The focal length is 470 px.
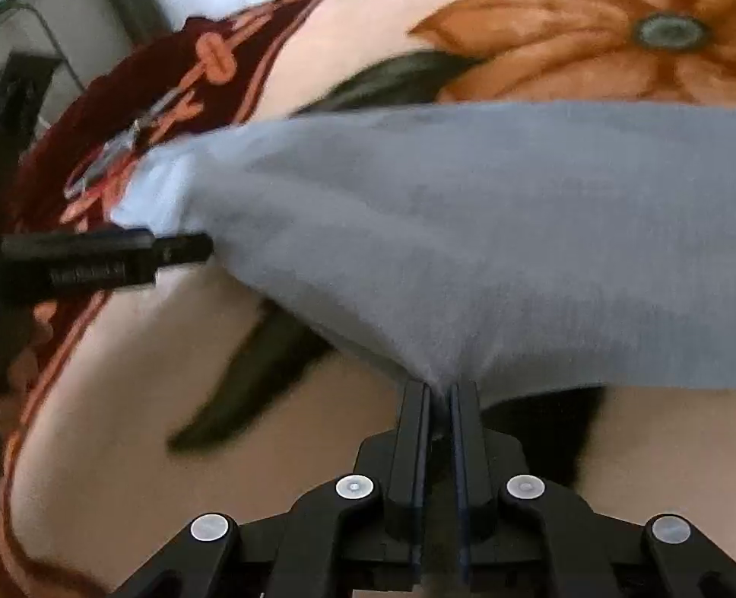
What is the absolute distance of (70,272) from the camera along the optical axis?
0.538 feet

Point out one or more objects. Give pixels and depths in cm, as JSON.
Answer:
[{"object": "pants", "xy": [597, 236], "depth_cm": 17.8}, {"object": "blanket", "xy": [723, 475], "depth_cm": 11.4}]

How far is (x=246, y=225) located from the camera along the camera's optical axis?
26.5 cm

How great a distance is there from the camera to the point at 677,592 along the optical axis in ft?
0.147

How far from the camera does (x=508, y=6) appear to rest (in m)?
0.402

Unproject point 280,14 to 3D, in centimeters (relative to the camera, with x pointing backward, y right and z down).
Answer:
(-57.3, -14.0, -39.9)

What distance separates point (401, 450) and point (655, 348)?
103 mm

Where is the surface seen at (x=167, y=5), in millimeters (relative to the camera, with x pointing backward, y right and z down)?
(-791, -456, -603)

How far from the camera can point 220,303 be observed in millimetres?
261

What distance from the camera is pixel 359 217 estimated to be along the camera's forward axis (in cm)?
23.6

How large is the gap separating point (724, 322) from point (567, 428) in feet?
0.226

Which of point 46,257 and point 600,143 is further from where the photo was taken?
point 600,143

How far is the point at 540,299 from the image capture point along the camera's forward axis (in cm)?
16.3

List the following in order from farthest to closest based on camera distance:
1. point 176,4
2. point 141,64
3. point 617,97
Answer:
1. point 176,4
2. point 141,64
3. point 617,97

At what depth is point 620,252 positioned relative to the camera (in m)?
0.169

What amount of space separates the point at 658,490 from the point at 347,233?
17.6cm

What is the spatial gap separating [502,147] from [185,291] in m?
0.209

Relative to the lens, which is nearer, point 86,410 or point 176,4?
point 86,410
